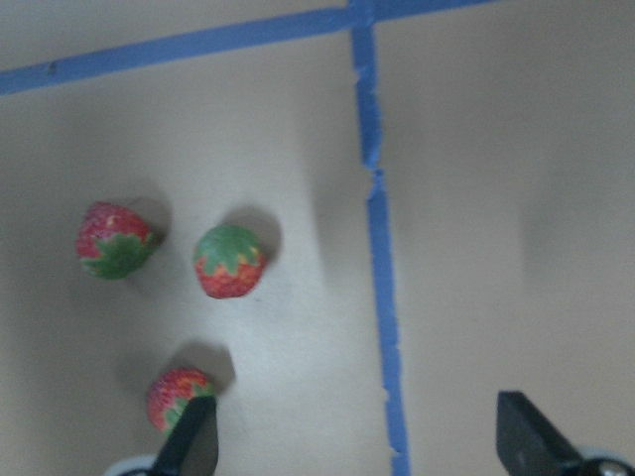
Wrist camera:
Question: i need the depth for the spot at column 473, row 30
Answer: around 18.8 centimeters

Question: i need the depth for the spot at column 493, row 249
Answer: around 20.8 centimeters

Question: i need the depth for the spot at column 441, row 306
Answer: around 21.6 centimeters

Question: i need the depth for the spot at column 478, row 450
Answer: around 23.2 centimeters

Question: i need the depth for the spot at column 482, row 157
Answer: around 19.9 centimeters

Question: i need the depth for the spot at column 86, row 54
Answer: around 20.4 centimeters

